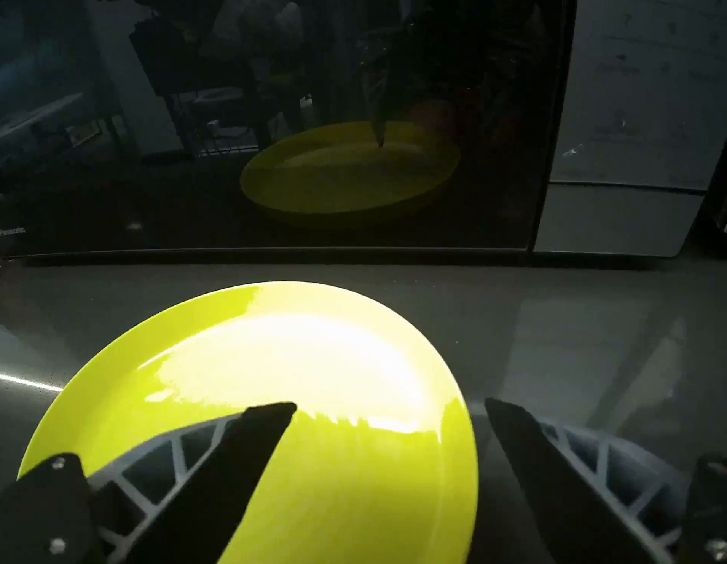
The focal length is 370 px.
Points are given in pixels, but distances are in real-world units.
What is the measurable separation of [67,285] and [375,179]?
0.791ft

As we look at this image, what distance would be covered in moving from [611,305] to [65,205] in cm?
34.4

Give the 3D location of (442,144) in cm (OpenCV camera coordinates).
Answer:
(3.6, -6.4, 17.1)

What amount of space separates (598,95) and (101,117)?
243 mm

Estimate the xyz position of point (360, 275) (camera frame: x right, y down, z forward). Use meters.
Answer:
(-0.002, -0.005, 0.227)

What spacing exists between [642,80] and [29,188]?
35.8 cm

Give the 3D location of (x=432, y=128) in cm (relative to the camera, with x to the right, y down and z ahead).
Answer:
(3.1, -7.0, 16.7)

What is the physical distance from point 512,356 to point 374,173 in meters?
0.11

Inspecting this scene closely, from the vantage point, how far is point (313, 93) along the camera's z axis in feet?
0.54

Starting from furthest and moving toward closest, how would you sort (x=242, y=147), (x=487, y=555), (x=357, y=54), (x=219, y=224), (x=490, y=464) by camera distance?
1. (x=219, y=224)
2. (x=242, y=147)
3. (x=357, y=54)
4. (x=490, y=464)
5. (x=487, y=555)

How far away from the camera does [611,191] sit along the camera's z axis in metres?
0.17

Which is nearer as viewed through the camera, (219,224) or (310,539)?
(310,539)

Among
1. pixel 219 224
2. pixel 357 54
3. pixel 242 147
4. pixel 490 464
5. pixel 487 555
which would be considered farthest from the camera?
pixel 219 224

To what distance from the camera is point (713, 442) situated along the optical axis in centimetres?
11.8

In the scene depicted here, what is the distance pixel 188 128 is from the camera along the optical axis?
18.5 centimetres

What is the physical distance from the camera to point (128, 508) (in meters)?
0.07

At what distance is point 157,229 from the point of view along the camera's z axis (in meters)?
0.23

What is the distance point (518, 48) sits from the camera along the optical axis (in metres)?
0.14

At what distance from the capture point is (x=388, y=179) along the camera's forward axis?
18.8 cm

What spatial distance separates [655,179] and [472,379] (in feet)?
0.43

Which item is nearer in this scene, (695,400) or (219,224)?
(695,400)

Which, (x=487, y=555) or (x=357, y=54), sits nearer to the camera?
(x=487, y=555)

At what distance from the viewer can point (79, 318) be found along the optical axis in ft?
0.74
